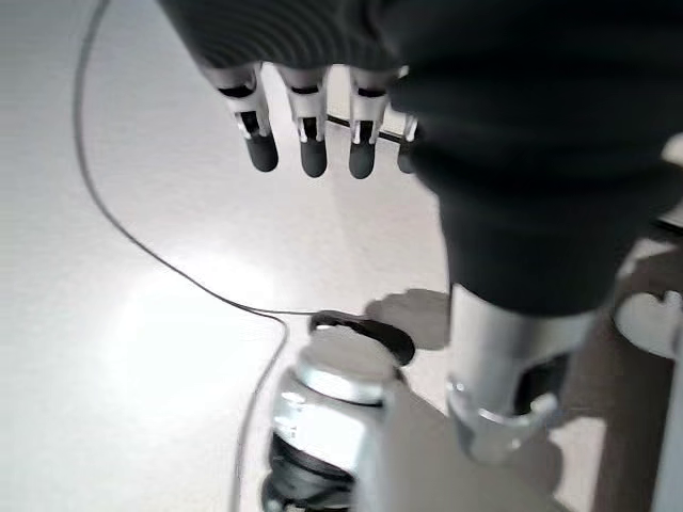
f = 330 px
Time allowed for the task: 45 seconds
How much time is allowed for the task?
The time allowed for the task is 45 seconds.

I want to know how far the spot @ <183, 309> is from the camera. Use centimeters. Format: JSON
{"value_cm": 59.1}

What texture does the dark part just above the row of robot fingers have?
Fine curved ridges

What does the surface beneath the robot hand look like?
It is a plain, pale surface with a bright patch of reflected light.

Let me know whether point <77, 315> is farther from the camera than 120 centimeters. Format: JSON
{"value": false}

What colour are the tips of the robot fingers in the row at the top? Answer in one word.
Black

